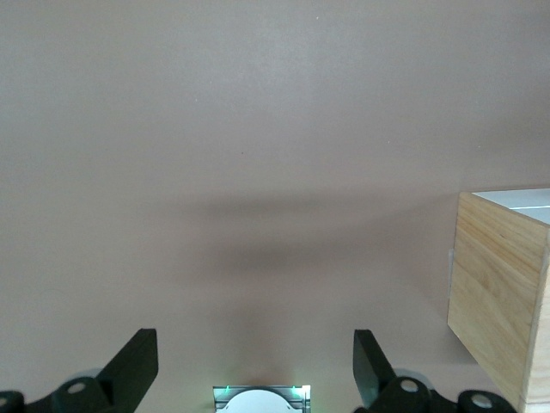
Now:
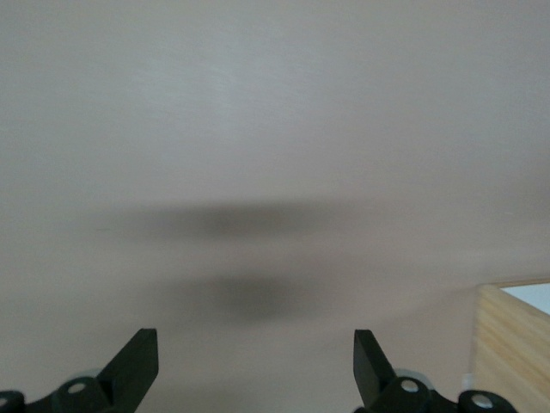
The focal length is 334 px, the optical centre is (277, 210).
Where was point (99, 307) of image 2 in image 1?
[241, 192]
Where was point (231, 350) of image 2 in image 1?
[309, 220]
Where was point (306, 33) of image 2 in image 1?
[354, 41]
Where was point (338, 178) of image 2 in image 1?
[371, 122]
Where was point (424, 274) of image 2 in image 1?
[422, 179]
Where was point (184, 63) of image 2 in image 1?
[289, 60]
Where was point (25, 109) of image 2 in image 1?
[212, 88]
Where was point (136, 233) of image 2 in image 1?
[261, 152]
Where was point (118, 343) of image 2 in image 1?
[249, 212]
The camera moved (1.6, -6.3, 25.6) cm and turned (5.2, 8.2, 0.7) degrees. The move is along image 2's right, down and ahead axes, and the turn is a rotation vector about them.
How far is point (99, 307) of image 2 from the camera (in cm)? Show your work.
Match in image 1: (241, 192)
Lens distortion: small
With the camera's turn undone = (241, 192) rotated by (-5.2, -8.2, -0.7) degrees = (192, 223)
Parallax in x = 192 - 99 = 93 px
Pixels from centre = 192 - 277 = -85 px
Depth = (focal length * move right - pixels from centre * move ahead) / parallax = (334 * 1.6 - (-85) * 25.6) / 93 = (534.4 - (-2176)) / 93 = 2710.4 / 93 = 29.1 cm
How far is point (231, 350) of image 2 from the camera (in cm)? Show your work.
Match in image 1: (309, 220)
Lens distortion: small
With the camera's turn undone = (309, 220) rotated by (-5.2, -8.2, -0.7) degrees = (261, 250)
Parallax in y = 250 - 350 = -100 px
Pixels from centre = 250 - 210 = 40 px
Depth = (focal length * move down - pixels from centre * move ahead) / parallax = (334 * (-6.3) - 40 * 25.6) / (-100) = (-2104.2 - 1024) / (-100) = -3128.2 / (-100) = 31.3 cm
